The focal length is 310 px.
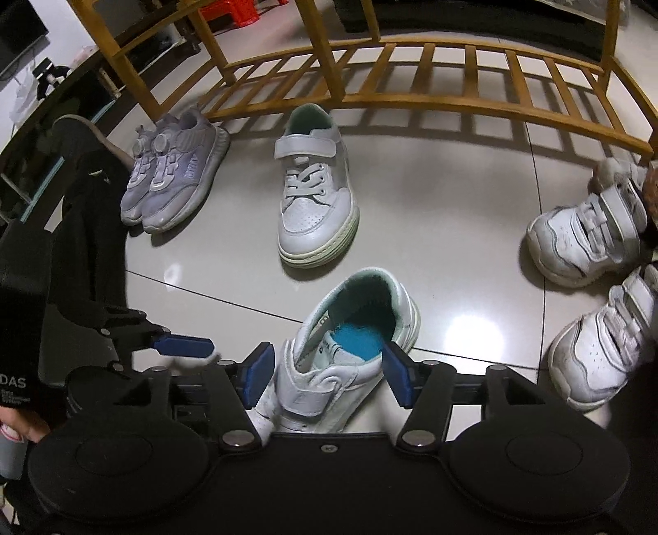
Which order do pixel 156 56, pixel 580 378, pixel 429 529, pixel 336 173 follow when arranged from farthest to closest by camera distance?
1. pixel 156 56
2. pixel 336 173
3. pixel 580 378
4. pixel 429 529

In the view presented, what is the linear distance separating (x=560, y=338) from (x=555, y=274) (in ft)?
0.178

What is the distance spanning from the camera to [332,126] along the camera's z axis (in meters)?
0.297

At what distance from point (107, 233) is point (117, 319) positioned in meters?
0.274

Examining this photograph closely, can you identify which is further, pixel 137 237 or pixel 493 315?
pixel 137 237

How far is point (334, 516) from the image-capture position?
0.123 feet

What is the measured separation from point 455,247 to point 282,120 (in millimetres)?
335

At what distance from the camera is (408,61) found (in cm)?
43.8

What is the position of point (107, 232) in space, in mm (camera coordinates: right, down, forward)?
(-332, -63, 364)

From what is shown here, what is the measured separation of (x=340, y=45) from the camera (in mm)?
435

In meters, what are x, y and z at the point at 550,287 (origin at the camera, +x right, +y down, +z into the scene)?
(0.186, 0.011, 0.212)

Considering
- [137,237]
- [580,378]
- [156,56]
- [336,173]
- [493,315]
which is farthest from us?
[156,56]

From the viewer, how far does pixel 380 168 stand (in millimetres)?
324

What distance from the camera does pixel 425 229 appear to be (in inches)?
10.76

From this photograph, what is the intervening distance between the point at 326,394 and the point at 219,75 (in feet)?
2.726

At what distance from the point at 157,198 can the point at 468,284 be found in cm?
37.7

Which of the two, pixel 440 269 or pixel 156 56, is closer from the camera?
pixel 440 269

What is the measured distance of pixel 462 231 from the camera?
26.1 centimetres

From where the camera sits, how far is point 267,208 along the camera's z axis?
0.344 metres

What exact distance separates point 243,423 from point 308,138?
0.258m

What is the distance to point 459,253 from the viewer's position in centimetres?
25.3

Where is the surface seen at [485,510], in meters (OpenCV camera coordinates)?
(0.025, 0.039, 0.034)

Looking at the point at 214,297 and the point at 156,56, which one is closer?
the point at 214,297
